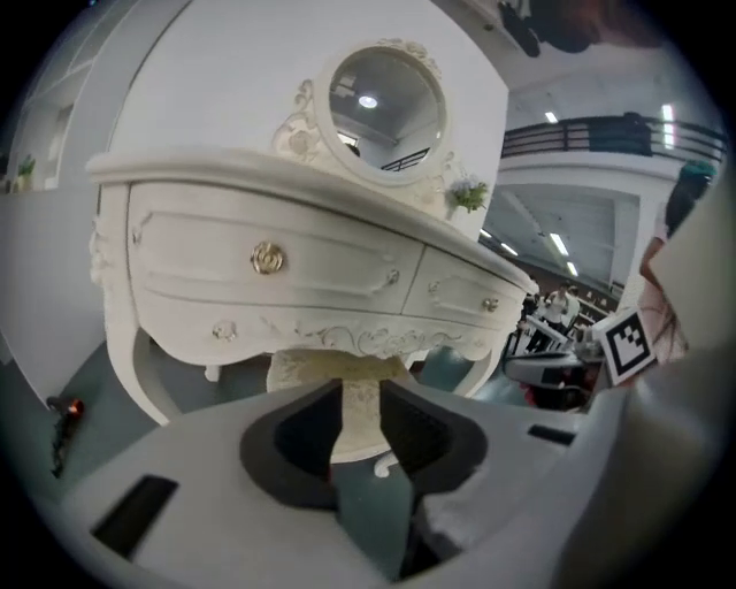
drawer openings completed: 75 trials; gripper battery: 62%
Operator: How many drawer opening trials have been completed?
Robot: 75 trials
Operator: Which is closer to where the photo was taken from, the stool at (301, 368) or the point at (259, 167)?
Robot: The point at (259, 167).
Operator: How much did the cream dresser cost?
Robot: The photo can't show what the dresser cost.
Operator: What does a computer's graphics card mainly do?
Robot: It processes and renders the images shown on the screen.
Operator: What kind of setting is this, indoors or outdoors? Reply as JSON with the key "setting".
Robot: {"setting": "indoors"}
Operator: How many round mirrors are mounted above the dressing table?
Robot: One mirror
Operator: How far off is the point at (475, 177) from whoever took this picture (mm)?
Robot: 631 mm.
